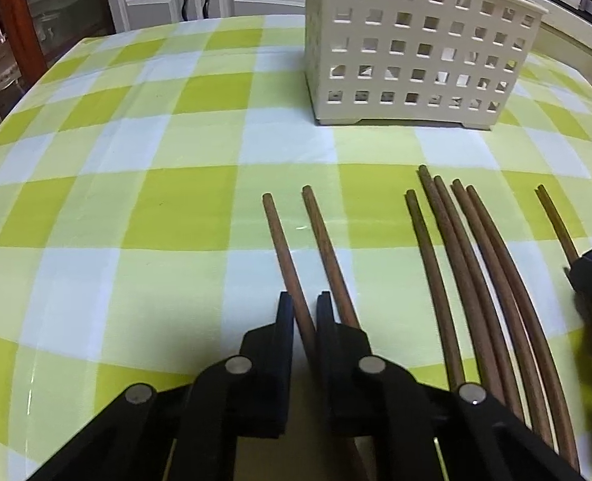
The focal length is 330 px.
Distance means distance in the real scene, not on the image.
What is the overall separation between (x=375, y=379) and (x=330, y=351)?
0.018m

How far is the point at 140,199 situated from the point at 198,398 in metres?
0.134

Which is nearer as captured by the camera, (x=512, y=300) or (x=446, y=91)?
(x=512, y=300)

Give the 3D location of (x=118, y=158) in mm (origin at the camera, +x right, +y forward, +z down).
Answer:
(-118, 189, -53)

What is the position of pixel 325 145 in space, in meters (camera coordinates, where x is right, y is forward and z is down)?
(0.018, 0.193, -0.058)

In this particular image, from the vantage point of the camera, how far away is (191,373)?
0.390ft

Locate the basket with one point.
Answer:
(413, 29)

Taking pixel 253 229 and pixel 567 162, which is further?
pixel 567 162

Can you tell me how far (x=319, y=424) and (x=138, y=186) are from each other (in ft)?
0.513

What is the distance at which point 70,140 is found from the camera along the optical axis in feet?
0.668

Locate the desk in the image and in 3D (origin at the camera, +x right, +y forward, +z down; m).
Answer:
(96, 214), at (-0.115, 0.163, -0.013)

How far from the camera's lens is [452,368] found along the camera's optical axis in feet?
0.382

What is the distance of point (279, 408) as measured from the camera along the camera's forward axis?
7.2cm

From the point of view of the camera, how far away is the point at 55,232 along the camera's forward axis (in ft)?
0.511

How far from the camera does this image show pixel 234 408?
71 mm

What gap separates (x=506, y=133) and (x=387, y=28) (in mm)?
139

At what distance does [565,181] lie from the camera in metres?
0.183

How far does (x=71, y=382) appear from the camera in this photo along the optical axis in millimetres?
112

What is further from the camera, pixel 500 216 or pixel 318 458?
pixel 500 216

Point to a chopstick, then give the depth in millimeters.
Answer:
[282, 248], 152 millimeters
